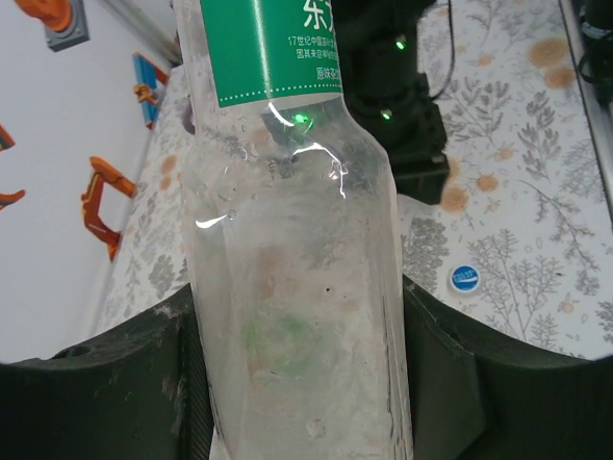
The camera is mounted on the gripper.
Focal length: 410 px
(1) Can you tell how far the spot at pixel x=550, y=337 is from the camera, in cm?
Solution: 35.4 cm
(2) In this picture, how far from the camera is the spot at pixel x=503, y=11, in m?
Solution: 0.510 m
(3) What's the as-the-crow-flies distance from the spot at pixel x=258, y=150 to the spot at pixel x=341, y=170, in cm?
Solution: 2.0 cm
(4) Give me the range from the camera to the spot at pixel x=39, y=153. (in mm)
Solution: 662 mm
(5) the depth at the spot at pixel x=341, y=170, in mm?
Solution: 95 mm
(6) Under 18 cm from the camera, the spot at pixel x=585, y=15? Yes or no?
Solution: No
